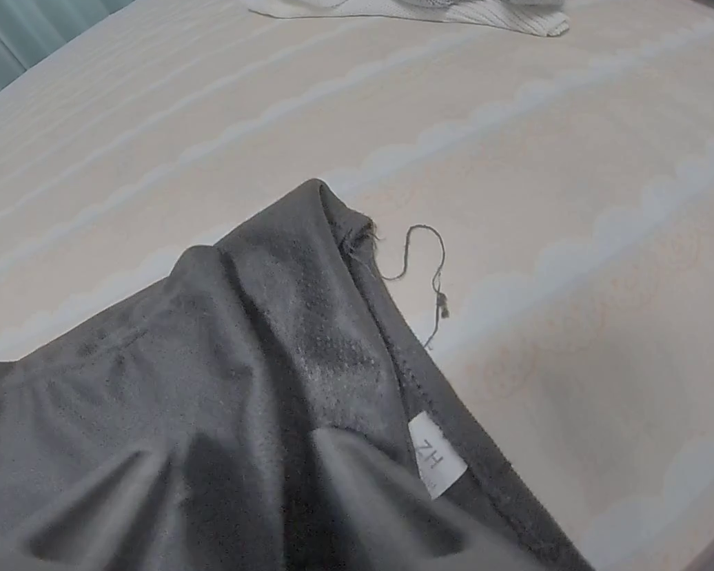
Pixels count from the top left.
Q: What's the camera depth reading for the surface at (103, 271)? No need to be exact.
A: 0.15 m
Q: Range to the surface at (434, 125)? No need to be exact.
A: 0.16 m
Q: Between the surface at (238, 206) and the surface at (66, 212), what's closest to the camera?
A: The surface at (238, 206)
